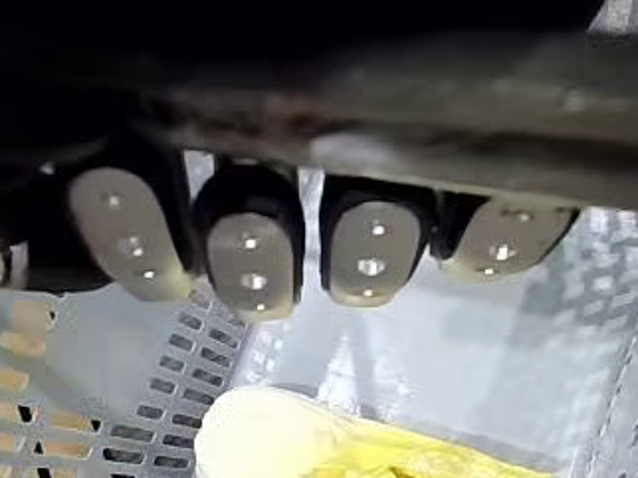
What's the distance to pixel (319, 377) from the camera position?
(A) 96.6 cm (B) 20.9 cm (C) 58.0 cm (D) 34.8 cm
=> D
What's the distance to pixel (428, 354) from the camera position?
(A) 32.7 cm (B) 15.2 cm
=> A
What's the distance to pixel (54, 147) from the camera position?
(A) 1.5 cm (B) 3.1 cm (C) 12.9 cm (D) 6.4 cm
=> D
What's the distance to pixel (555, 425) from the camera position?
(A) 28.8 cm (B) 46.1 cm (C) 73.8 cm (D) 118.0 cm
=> A
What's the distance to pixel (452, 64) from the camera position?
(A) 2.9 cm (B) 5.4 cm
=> B
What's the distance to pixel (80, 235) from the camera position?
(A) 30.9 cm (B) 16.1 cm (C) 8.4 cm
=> C
